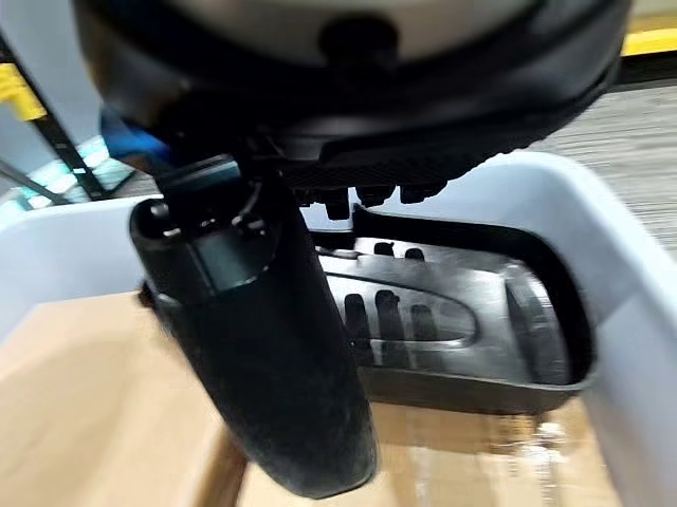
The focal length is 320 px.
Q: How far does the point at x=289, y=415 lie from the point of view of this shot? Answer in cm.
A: About 6.9 cm
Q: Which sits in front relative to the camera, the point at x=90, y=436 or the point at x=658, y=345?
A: The point at x=658, y=345
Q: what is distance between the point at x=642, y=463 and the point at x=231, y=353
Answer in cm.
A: About 16.0 cm
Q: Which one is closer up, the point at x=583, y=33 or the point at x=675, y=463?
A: The point at x=583, y=33
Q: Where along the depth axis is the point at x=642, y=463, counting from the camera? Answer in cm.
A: About 12.1 cm
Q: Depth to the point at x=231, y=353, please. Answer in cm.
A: About 6.1 cm
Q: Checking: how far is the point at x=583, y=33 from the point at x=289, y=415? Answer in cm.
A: About 8.4 cm
